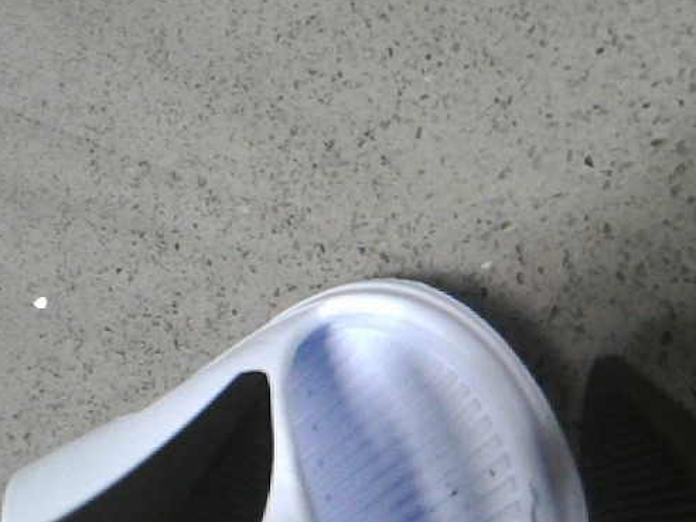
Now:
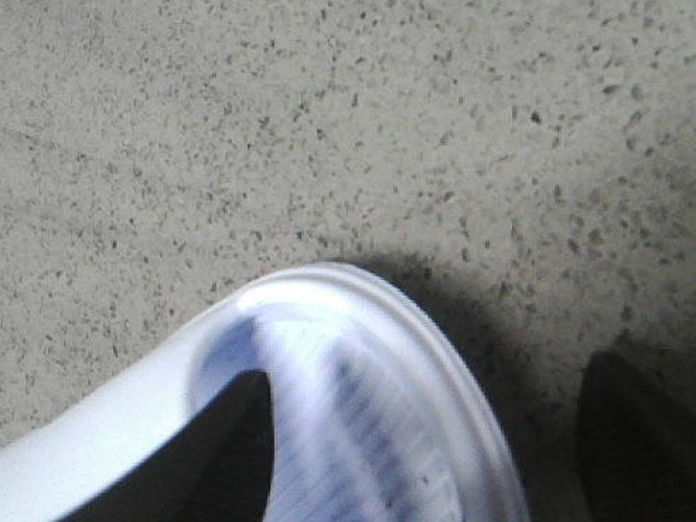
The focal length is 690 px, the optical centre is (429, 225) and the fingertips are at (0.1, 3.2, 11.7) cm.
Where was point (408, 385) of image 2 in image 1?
[479, 389]
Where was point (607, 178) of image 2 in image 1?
[653, 220]
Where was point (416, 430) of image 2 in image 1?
[485, 428]
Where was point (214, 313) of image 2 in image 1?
[294, 318]
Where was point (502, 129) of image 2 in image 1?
[557, 169]
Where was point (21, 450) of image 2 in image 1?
[121, 432]
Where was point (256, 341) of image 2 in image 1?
[330, 344]
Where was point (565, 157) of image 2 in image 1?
[614, 199]
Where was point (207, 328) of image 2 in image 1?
[292, 332]
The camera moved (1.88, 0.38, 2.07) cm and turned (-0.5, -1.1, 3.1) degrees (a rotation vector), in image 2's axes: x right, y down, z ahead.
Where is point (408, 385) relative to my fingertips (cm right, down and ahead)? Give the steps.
In image 1: (479, 389)
Lens distortion: small
Without the rotation = (479, 389) rotated by (0.5, 1.1, -3.1) degrees = (501, 380)
Shift in x = 501 - 408 = 93 px
Pixels from centre = 501 - 429 = 72 px
Depth = (focal length * move right - pixels from centre * move ahead) / shift = (690 * 1.88 - 72 * 2.07) / 93 = (1297.2 - 149.04) / 93 = 1148.16 / 93 = 12.3 cm
Right of the camera = (x - centre x) * depth / focal length = (408 - 429) * 12.3 / 690 = -0.4 cm
Down from the camera = (y - centre y) * depth / focal length = (385 - 225) * 12.3 / 690 = 2.9 cm
From the fingertips = (right, down, depth) - fingertips = (-0.4, 2.9, 12.3) - (0.1, 3.2, 11.7) = (-0.5, -0.3, 0.6) cm
Between the fingers? maybe
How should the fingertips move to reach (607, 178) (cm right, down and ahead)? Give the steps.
In image 1: (653, 220)
Lens distortion: small
Without the rotation = (653, 220) rotated by (0.5, 1.1, -3.1) degrees = (667, 201)
Shift in x = 667 - 607 = 60 px
Pixels from centre = 667 - 429 = 238 px
Depth = (focal length * move right - pixels from centre * move ahead) / shift = (690 * 1.88 - 238 * 2.07) / 60 = (1297.2 - 492.66) / 60 = 804.54 / 60 = 13.4 cm
Right of the camera = (x - centre x) * depth / focal length = (607 - 429) * 13.4 / 690 = 3.5 cm
Down from the camera = (y - centre y) * depth / focal length = (178 - 225) * 13.4 / 690 = -0.9 cm
From the fingertips = (right, down, depth) - fingertips = (3.5, -0.9, 13.4) - (0.1, 3.2, 11.7) = (3.4, -4.1, 1.7) cm
Between the fingers? no
